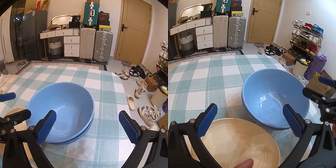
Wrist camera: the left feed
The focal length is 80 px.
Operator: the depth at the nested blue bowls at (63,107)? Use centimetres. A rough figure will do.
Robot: 25 cm
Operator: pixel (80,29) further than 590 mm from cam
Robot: yes
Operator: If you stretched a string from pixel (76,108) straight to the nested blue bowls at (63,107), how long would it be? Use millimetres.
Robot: 50 mm
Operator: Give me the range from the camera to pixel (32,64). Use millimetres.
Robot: 1793 mm
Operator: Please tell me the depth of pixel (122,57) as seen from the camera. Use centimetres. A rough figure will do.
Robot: 218 cm
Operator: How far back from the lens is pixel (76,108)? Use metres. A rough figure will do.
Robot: 0.24 m
